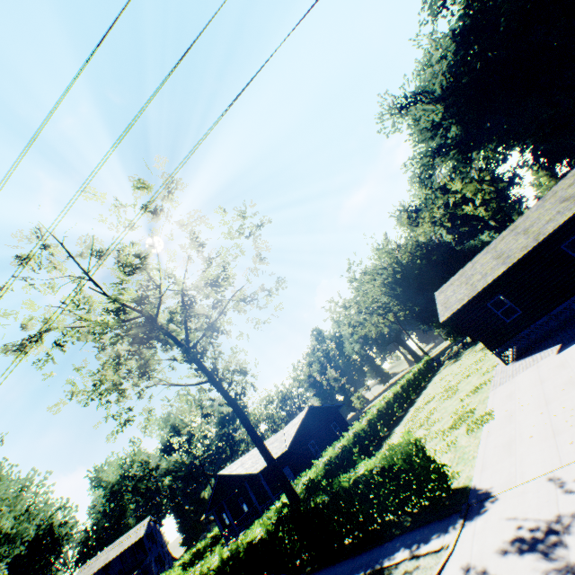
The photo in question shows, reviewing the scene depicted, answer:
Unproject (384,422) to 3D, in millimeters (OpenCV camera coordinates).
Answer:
(9997, 13867, 29484)

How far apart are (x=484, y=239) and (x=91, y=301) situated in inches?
1997

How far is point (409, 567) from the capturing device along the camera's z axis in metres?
7.65

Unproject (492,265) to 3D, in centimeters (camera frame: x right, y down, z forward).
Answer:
(1388, -149, 1944)

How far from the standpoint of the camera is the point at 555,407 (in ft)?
32.0

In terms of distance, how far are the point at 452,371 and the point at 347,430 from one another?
14521mm

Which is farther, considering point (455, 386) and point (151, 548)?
point (151, 548)

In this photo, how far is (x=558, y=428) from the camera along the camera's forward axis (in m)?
8.62

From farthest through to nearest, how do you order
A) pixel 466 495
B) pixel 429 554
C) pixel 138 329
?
pixel 138 329 > pixel 466 495 > pixel 429 554

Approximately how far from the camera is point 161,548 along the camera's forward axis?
4978cm

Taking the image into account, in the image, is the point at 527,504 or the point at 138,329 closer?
the point at 527,504

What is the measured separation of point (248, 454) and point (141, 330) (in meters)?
22.2

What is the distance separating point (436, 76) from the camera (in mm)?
39344

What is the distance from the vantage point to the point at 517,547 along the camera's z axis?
231 inches

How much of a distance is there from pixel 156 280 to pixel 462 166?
39081 mm

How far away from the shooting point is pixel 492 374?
1927cm

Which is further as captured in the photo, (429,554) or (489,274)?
(489,274)

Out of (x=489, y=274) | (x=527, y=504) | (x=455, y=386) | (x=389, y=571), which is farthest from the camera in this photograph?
(x=455, y=386)

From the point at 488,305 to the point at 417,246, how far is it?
96.2ft

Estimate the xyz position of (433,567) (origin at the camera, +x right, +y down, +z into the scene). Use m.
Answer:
(3.56, 6.82, 7.00)

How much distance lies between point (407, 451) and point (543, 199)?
21.4 m

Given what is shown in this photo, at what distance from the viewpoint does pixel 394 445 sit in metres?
10.6

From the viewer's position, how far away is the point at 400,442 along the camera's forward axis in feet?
33.4
